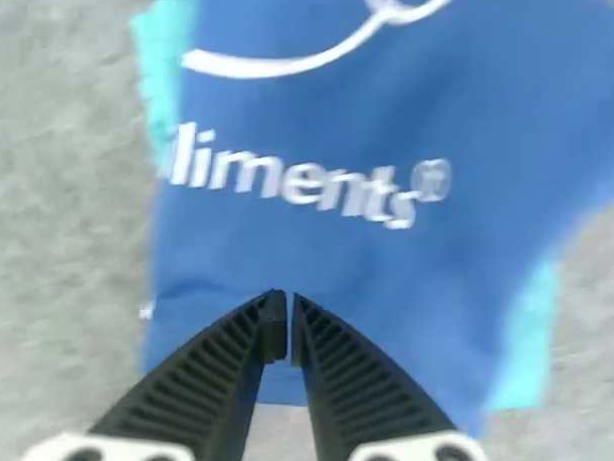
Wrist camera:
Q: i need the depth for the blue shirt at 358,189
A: 0.174 metres
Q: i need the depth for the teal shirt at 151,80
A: 0.159 metres
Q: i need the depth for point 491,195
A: 0.176 metres
